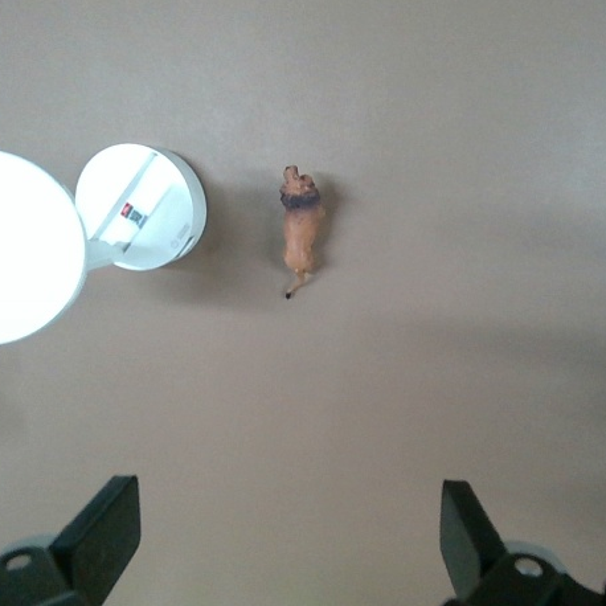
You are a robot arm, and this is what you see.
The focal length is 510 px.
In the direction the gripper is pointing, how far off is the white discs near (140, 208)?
330 mm
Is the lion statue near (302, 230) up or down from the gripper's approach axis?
up
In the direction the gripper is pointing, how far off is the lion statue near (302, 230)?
296 mm
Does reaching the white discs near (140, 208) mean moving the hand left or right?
left
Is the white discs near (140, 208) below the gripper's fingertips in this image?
no
